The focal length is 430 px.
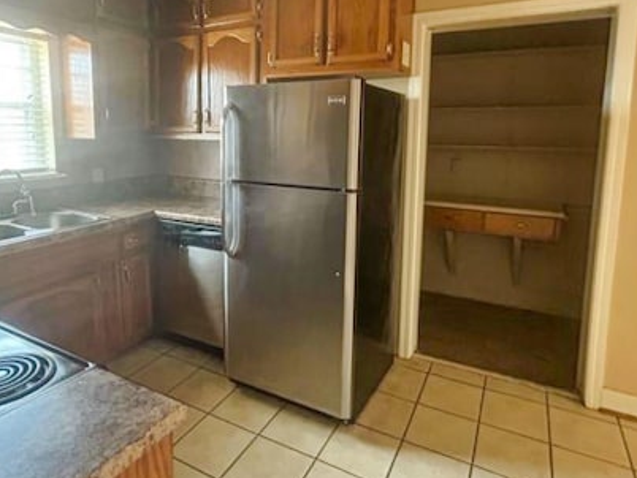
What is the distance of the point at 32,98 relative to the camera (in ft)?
7.75

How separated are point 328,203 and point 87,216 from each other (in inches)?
55.9

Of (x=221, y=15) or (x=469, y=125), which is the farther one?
(x=469, y=125)

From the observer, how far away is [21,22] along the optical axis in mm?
2070

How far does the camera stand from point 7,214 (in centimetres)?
226

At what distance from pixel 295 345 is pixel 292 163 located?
902mm

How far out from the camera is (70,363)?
90 cm

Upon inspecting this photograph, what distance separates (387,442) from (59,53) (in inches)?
109

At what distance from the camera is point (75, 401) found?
78cm

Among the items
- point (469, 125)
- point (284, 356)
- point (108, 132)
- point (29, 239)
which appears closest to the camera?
point (29, 239)

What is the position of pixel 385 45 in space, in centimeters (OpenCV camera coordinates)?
(34, -99, 210)

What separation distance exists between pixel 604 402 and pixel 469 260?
141 centimetres

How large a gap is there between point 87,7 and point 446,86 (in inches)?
105

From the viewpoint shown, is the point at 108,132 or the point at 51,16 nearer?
the point at 51,16

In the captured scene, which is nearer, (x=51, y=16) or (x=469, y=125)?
(x=51, y=16)

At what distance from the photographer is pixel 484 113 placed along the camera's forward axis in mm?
3373

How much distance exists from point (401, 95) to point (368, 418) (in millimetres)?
1682

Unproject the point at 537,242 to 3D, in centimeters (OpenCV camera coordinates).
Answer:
(163, 0, 340)

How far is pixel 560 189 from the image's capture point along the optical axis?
3264mm

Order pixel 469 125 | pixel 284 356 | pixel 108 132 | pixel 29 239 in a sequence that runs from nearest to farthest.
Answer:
pixel 29 239 < pixel 284 356 < pixel 108 132 < pixel 469 125

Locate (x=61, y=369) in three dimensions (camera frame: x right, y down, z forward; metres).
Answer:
(-0.52, 0.26, 0.88)

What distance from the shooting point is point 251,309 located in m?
2.28

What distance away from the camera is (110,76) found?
2585 millimetres
